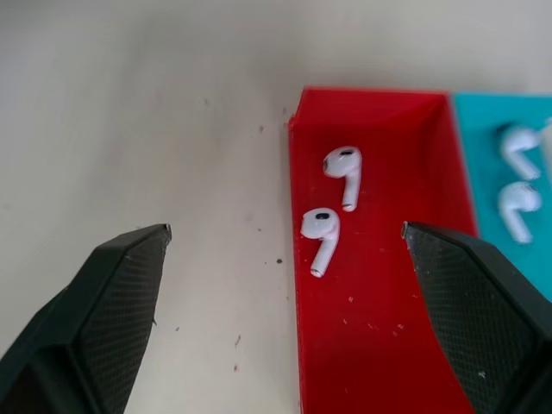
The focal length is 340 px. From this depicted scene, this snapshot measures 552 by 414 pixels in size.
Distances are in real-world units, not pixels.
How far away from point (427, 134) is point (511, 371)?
0.540 ft

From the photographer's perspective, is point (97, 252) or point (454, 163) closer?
point (97, 252)

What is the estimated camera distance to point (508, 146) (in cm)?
19.4

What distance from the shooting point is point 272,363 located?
0.175 meters

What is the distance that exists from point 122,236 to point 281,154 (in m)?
0.134

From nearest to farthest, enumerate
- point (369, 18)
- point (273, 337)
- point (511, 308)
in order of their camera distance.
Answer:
point (511, 308) → point (273, 337) → point (369, 18)

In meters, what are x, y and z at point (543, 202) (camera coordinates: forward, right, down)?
(0.192, 0.156, -0.003)

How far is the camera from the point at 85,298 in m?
0.062

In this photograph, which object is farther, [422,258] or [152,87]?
[152,87]

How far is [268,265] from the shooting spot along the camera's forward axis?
189 millimetres

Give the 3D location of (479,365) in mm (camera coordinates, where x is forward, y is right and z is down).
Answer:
(68, 42, 32)

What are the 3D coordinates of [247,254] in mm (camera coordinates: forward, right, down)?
(190, -14, 26)

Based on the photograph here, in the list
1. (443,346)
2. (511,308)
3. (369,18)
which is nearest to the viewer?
(511,308)

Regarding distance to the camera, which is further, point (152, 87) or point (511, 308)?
point (152, 87)

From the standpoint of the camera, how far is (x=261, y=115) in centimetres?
21.3

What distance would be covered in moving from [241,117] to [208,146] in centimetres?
2.8

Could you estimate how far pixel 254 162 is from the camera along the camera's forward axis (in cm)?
20.4

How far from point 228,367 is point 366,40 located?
22.2 cm

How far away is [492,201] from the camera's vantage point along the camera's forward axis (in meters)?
0.189

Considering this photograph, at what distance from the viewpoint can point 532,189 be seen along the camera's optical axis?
187mm

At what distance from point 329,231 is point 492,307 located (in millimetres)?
119

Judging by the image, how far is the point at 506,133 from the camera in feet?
0.646

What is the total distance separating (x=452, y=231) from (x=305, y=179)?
0.388 feet
